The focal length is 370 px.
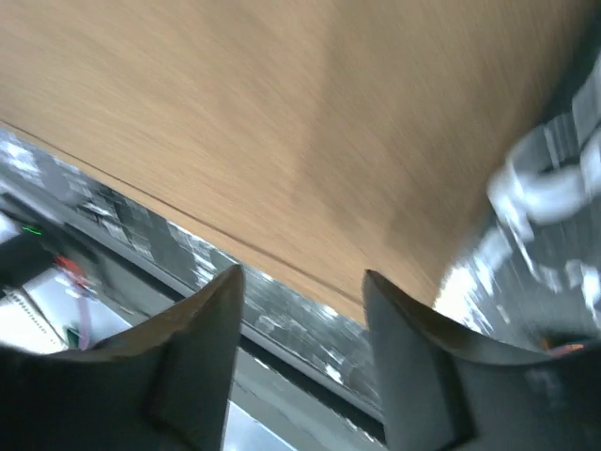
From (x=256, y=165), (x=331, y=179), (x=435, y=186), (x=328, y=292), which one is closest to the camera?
(x=435, y=186)

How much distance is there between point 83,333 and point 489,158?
0.751 meters

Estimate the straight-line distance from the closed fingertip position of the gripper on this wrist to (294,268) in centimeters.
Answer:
6.2

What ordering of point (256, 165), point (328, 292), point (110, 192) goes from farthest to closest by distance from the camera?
1. point (110, 192)
2. point (328, 292)
3. point (256, 165)

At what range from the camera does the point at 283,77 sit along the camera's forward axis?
0.147 meters

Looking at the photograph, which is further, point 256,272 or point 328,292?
point 256,272

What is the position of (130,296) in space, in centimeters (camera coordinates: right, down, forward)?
(-19.1, 7.4, 40.3)

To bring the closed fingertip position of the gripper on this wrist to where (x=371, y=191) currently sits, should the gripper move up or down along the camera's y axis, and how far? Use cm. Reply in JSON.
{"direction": "up", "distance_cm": 3.5}

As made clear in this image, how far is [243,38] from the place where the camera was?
0.148 metres

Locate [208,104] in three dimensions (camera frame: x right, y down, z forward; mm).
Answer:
(-46, -61, 179)

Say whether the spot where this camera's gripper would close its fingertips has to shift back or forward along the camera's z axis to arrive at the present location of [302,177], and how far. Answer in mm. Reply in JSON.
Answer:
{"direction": "forward", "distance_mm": 21}

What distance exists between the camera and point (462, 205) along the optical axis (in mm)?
135

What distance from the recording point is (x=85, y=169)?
0.979 feet

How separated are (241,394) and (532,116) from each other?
36.1cm

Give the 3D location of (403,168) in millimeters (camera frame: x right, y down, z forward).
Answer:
(38, -23, 140)

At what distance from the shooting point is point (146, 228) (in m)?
0.296

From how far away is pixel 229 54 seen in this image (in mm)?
156

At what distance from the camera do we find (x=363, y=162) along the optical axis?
0.148 meters

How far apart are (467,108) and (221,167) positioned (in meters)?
0.127

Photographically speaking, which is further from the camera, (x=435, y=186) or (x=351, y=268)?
(x=351, y=268)

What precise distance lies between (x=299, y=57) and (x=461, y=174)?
0.242 ft

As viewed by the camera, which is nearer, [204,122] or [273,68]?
[273,68]

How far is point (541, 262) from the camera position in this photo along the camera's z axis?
0.130 metres

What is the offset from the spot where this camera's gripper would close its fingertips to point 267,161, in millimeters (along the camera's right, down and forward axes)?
(-16, -52, 28)

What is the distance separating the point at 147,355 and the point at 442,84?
0.367 feet

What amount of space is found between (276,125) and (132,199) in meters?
0.169

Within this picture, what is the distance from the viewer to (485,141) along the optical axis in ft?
0.389
